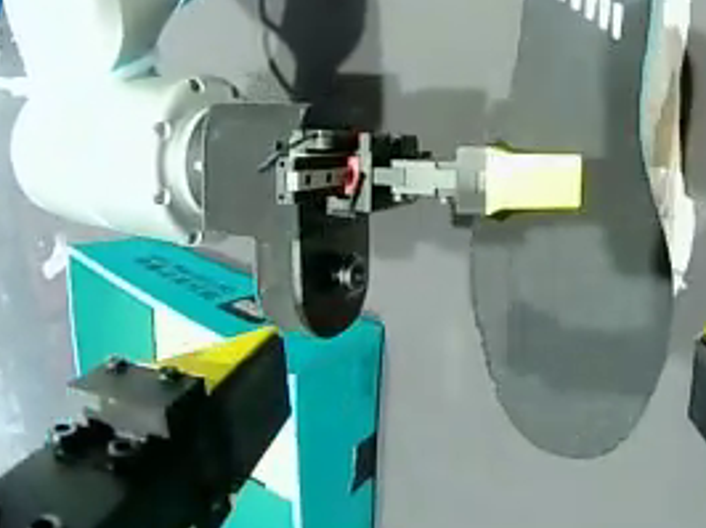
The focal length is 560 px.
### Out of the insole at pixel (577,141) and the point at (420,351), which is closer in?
the insole at pixel (577,141)

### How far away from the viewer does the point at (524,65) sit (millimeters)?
about 218 mm

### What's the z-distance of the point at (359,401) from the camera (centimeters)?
about 54.0 cm

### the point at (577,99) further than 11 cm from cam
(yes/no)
yes

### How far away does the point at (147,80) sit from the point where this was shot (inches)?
about 11.9 in

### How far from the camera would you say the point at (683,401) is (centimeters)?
about 40.6 cm

